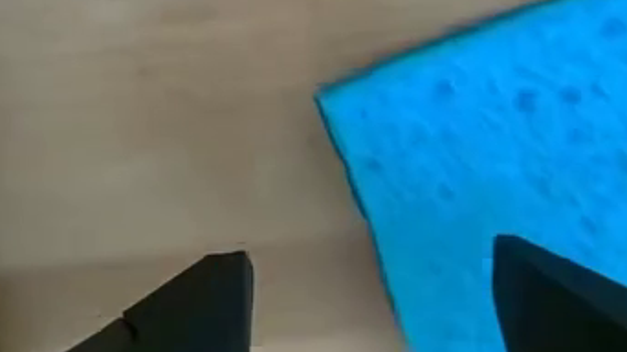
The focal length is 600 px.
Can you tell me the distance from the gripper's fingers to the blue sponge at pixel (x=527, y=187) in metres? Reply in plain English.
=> 0.035 m away.
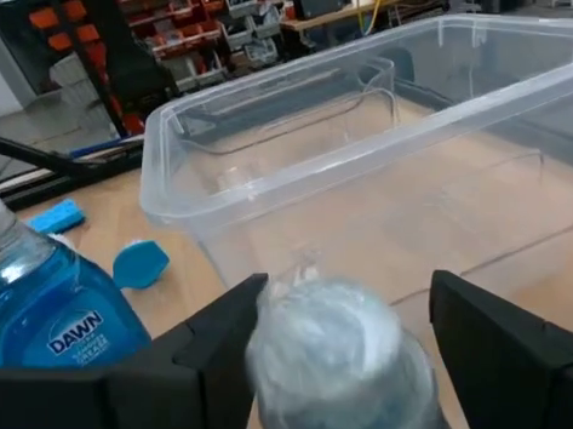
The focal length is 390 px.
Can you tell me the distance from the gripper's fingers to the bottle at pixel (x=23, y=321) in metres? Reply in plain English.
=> 0.192 m away.
